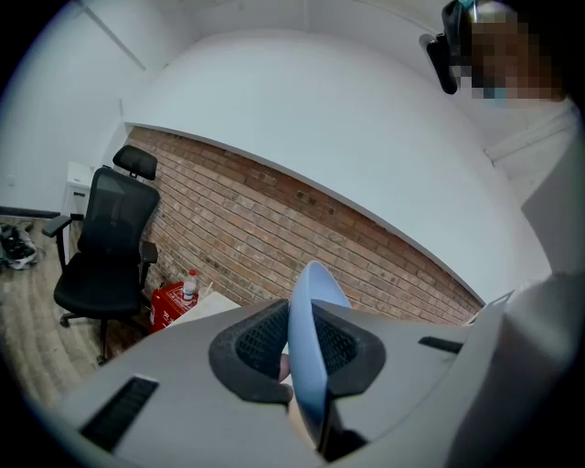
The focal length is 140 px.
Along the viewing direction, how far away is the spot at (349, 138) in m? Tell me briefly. 0.622 m.
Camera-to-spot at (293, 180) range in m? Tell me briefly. About 0.769 m from the camera.
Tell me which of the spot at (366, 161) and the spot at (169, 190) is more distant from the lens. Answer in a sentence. The more distant is the spot at (169, 190).
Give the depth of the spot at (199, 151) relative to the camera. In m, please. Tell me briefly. 0.813 m.
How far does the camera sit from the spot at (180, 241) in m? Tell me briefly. Estimated at 0.800 m.
